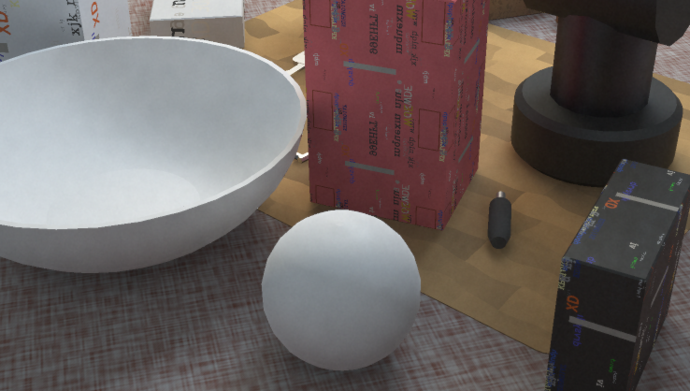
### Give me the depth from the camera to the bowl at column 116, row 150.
~0.564 m

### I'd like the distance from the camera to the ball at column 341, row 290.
~0.381 m

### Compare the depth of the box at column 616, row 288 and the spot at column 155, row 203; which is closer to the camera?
The box at column 616, row 288

